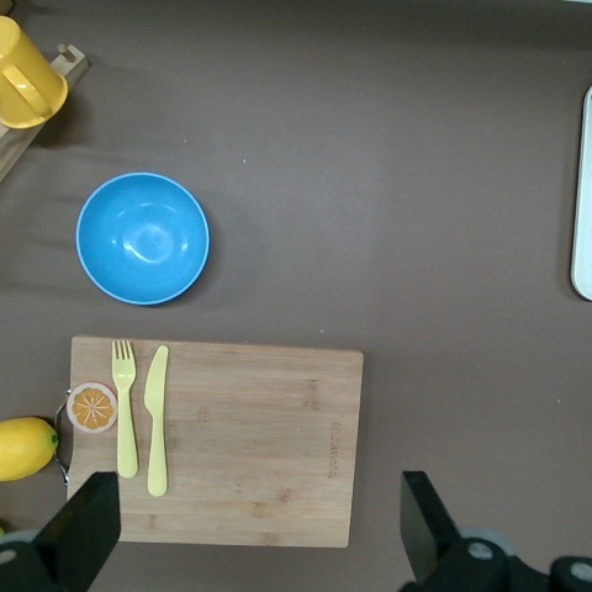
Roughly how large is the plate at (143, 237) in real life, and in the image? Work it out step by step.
Actual size ≈ 13.3 cm
Edges: (77, 238), (209, 238)
Apparent size = 209 − 77 = 132 px
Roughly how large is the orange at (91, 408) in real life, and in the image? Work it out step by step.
Actual size ≈ 5.6 cm
Edges: (91, 382), (91, 432)
Apparent size = 432 − 382 = 50 px
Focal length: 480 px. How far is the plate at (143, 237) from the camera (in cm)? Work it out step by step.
Distance from the camera = focal length × actual size / apparent size = 480 × 13.3 / 132 = 48.4 cm
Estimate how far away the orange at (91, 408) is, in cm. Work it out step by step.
Distance from the camera = focal length × actual size / apparent size = 480 × 5.6 / 50 = 53.8 cm
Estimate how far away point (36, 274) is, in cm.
53.4
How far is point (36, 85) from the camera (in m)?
0.432
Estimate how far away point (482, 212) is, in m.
0.561
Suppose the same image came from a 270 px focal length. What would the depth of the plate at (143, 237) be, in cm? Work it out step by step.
Distance from the camera = focal length × actual size / apparent size = 270 × 13.3 / 132 = 27.2 cm
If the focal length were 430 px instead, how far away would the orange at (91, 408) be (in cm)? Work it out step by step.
Distance from the camera = focal length × actual size / apparent size = 430 × 5.6 / 50 = 48.2 cm
